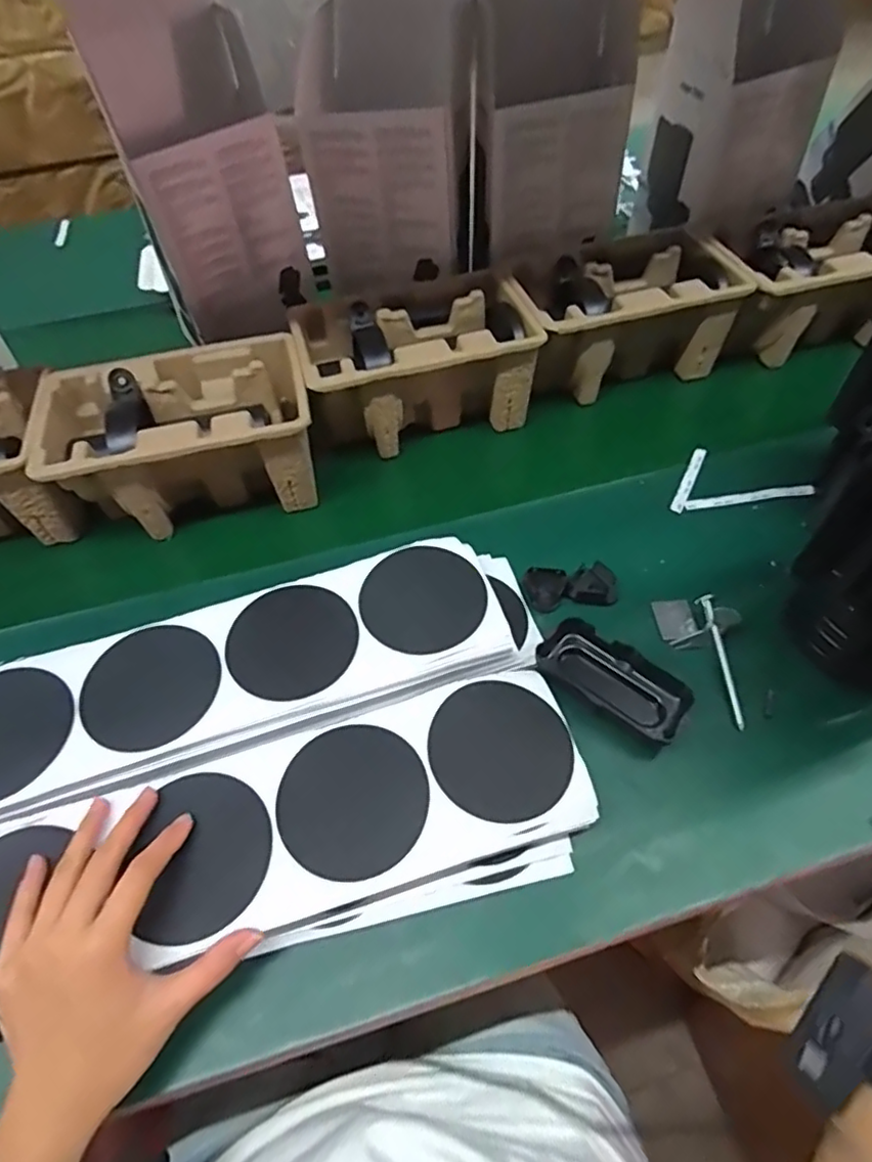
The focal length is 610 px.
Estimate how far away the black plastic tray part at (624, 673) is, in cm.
44.7
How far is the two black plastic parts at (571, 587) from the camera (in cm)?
50.7
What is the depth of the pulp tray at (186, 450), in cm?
57.2
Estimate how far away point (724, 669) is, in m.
0.451
